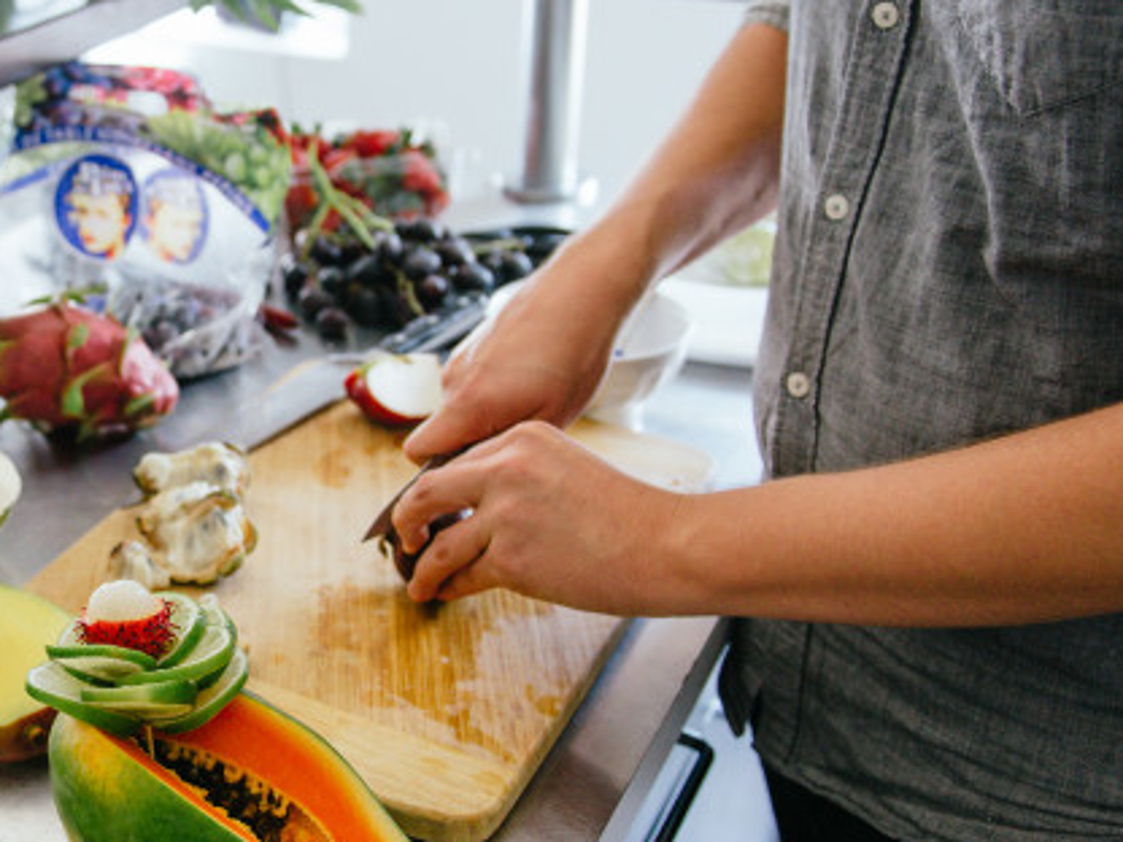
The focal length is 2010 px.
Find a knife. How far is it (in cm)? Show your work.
Location: (333, 368)
Edge pixels: (225, 435), (484, 300)
Apparent size = √((484 − 225)² + (435 − 300)²) = 292 px
Real size ≈ 19.1 cm
Depth = focal length × real size ÷ apparent size = 2010 × 19.1 ÷ 292 = 131.5 cm
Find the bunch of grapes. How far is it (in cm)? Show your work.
Location: (392, 268)
Edge pixels: (284, 273), (549, 252)
Apparent size = √((549 − 284)² + (273 − 252)²) = 266 px
Real size ≈ 19.0 cm
Depth = focal length × real size ÷ apparent size = 2010 × 19.0 ÷ 266 = 143.6 cm
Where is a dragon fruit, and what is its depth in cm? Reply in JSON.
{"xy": [55, 365], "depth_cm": 123.9}
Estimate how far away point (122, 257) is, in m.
1.363
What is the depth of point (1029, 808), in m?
0.998
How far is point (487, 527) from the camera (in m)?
0.983
